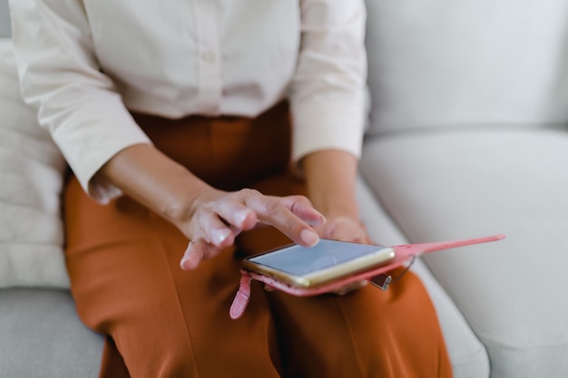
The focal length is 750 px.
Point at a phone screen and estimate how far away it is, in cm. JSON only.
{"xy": [315, 256], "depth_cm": 68.8}
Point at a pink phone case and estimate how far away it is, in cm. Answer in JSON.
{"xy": [398, 259], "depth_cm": 65.7}
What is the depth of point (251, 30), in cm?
94.1
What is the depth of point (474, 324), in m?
0.920
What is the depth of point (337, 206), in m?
0.935
